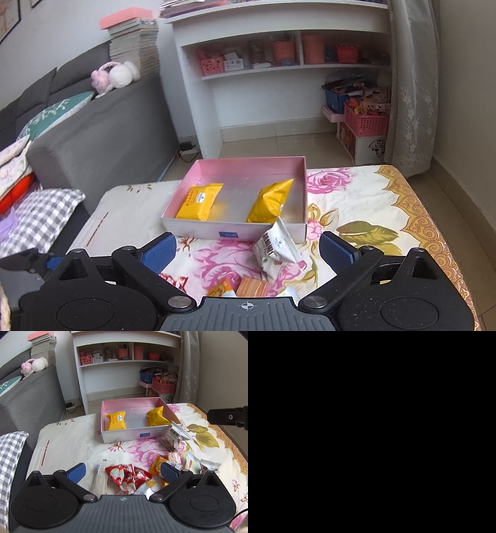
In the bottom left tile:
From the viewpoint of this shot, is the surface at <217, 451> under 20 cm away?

no

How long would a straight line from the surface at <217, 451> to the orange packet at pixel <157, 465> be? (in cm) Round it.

25 cm

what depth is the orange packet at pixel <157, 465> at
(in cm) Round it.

26 cm

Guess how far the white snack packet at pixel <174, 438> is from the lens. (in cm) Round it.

29 cm

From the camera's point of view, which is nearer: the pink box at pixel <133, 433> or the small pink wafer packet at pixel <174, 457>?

the small pink wafer packet

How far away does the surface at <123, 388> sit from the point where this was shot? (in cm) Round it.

127 cm

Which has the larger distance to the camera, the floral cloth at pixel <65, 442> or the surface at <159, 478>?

the floral cloth at pixel <65, 442>

